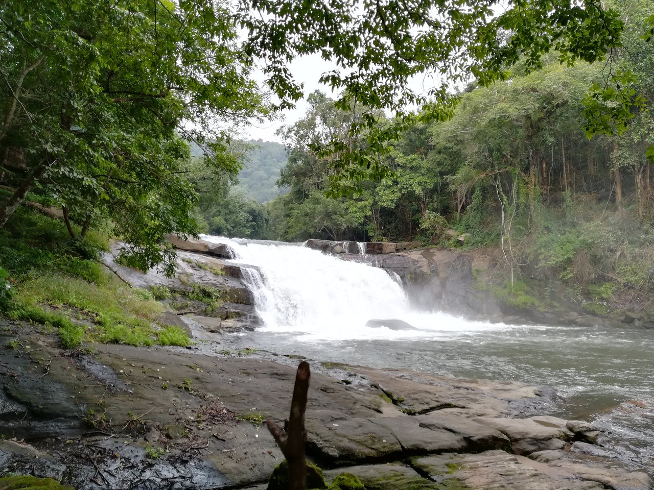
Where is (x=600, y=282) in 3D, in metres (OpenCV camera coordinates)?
(12.31, 1.69, 18.83)

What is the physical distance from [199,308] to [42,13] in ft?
32.2

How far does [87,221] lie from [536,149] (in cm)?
2087

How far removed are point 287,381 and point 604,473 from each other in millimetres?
3901

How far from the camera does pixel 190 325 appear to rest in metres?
10.9

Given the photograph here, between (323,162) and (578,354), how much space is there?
906 inches

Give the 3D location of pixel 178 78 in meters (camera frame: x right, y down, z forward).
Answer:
(-2.49, -2.80, 7.02)

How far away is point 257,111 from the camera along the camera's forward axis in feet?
35.2

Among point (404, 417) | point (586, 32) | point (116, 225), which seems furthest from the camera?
point (116, 225)

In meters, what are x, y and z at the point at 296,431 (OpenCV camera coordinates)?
(-0.08, 0.50, 1.12)

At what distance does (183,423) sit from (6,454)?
137cm

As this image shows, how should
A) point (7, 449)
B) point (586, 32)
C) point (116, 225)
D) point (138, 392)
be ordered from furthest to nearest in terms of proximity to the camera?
point (116, 225), point (138, 392), point (586, 32), point (7, 449)

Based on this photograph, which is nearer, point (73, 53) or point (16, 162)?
point (73, 53)

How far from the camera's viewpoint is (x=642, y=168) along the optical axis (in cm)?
1898

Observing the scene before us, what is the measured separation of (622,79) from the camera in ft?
11.2

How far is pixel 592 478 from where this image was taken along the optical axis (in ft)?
13.2

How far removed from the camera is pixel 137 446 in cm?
345

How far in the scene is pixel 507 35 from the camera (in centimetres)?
1360

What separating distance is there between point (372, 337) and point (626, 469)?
30.3 ft

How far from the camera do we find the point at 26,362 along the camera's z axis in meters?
4.33

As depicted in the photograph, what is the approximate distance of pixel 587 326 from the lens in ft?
59.8

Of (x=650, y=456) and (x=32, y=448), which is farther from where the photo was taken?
(x=650, y=456)

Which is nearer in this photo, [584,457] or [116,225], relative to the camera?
[584,457]
